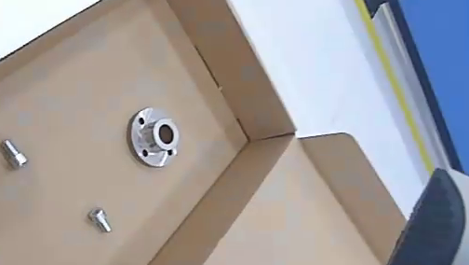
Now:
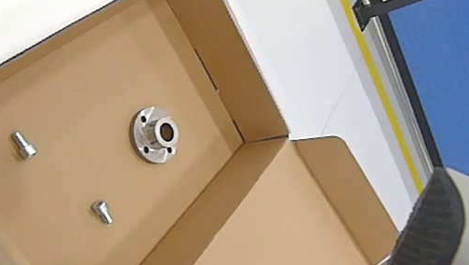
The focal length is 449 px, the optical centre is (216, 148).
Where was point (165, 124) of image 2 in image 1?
[164, 126]
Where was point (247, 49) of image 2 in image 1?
[248, 45]
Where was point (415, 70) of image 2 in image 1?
[426, 57]
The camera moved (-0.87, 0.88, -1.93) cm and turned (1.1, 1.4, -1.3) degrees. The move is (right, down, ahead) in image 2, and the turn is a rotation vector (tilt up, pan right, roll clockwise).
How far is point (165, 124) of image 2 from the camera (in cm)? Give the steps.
Same point in image 1: (164, 126)
Lens distortion: small
With the camera's turn undone = (164, 126) rotated by (-1.1, -1.4, 1.3) degrees = (153, 133)
Shift in x = 153 - 165 = -12 px
Pixels from centre = 153 - 216 = -63 px
Depth = (focal length * move right - pixels from centre * move ahead) / shift = (449 * (-0.87) - (-63) * (-1.93)) / (-12) = (-390.63 - 121.59) / (-12) = -512.22 / (-12) = 42.7 cm
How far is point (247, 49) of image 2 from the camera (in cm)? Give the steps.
Same point in image 1: (248, 45)
Lens distortion: small
With the camera's turn undone = (248, 45) rotated by (-1.1, -1.4, 1.3) degrees = (239, 55)
Shift in x = 239 - 247 = -8 px, too small to triangulate
Depth by eye ~ 45.2 cm
